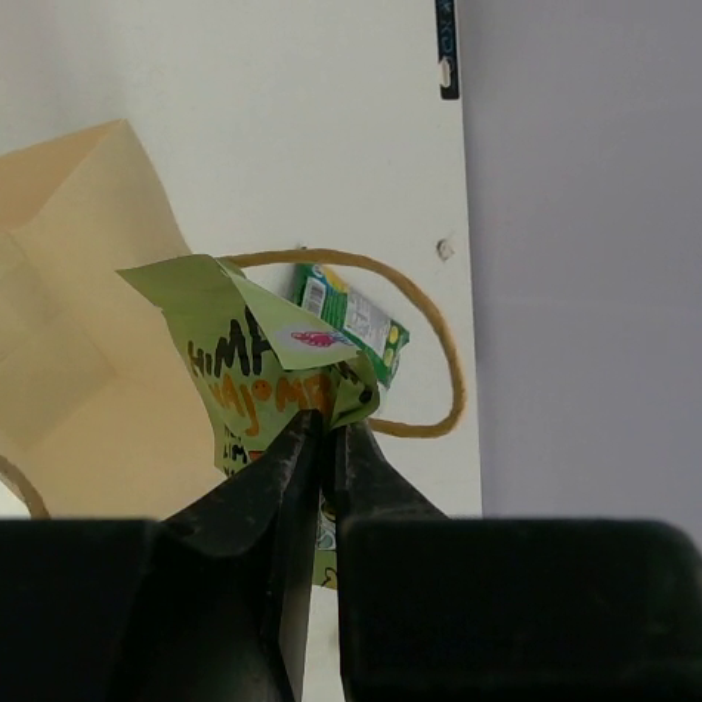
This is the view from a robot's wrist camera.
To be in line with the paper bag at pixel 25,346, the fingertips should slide 19 centimetres to the left.
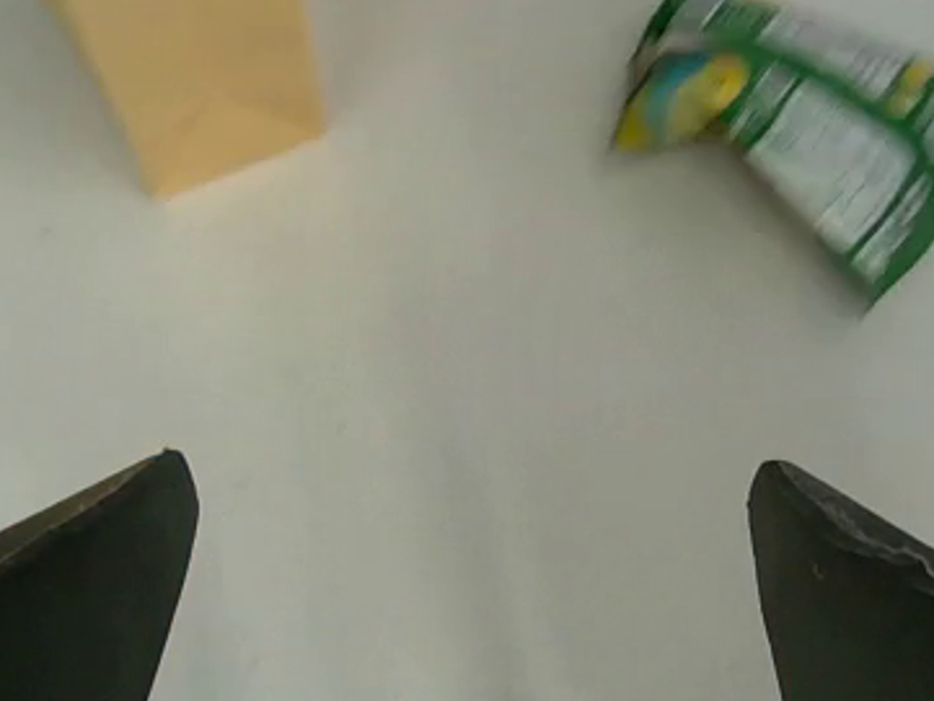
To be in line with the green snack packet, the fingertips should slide 15 centimetres to the right.
